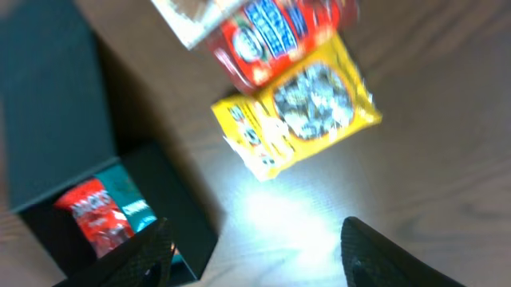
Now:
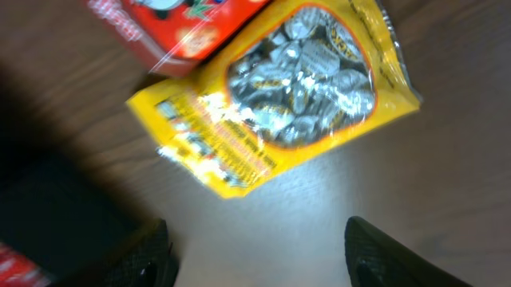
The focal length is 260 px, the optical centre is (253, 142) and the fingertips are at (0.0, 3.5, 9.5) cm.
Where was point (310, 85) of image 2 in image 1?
[317, 102]
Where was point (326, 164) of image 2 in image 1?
[328, 158]
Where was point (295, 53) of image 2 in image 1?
[310, 85]
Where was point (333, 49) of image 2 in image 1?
[329, 84]
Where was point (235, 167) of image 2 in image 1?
[271, 152]
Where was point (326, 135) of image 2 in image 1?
[327, 132]
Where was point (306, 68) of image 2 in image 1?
[316, 93]
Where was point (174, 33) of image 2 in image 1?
[251, 71]
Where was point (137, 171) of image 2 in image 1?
[205, 157]
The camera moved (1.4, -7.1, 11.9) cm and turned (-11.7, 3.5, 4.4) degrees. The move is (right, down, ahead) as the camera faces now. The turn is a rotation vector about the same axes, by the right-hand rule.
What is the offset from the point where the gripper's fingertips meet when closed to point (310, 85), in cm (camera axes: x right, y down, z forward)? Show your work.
Same point in image 1: (317, 102)
Lens distortion: small
Without the rotation = (317, 102) rotated by (11.7, -3.5, -4.4) degrees = (298, 42)
Parallax in y = 42 - 85 = -43 px
Pixels from centre = 42 - 142 = -100 px
Depth = (focal length * move down - pixels from centre * move ahead) / parallax = (260 * (-7.1) - (-100) * 11.9) / (-43) = (-1846 - (-1190)) / (-43) = -656 / (-43) = 15.3 cm
Right of the camera = (x - centre x) * depth / focal length = (310 - 253) * 15.3 / 260 = 3.4 cm
Down from the camera = (y - centre y) * depth / focal length = (85 - 142) * 15.3 / 260 = -3.4 cm
From the fingertips = (right, down, depth) - fingertips = (3.4, -3.4, 15.3) - (0.0, 3.5, 9.5) = (3.4, -6.9, 5.8) cm
If I closed now, would that point be between the fingertips? no
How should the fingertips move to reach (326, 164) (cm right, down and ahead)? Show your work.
Same point in image 1: (328, 158)
Lens distortion: small
Without the rotation = (328, 158) rotated by (11.7, -3.5, -4.4) degrees = (311, 100)
Parallax in y = 100 - 164 = -64 px
Pixels from centre = 100 - 142 = -42 px
Depth = (focal length * move down - pixels from centre * move ahead) / parallax = (260 * (-7.1) - (-42) * 11.9) / (-64) = (-1846 - (-499.8)) / (-64) = -1346.2 / (-64) = 21.0 cm
Right of the camera = (x - centre x) * depth / focal length = (326 - 253) * 21.0 / 260 = 5.9 cm
Down from the camera = (y - centre y) * depth / focal length = (164 - 142) * 21.0 / 260 = 1.8 cm
From the fingertips = (right, down, depth) - fingertips = (5.9, 1.8, 21.0) - (0.0, 3.5, 9.5) = (5.9, -1.7, 11.5) cm
If I closed now, would that point be between the fingertips? no
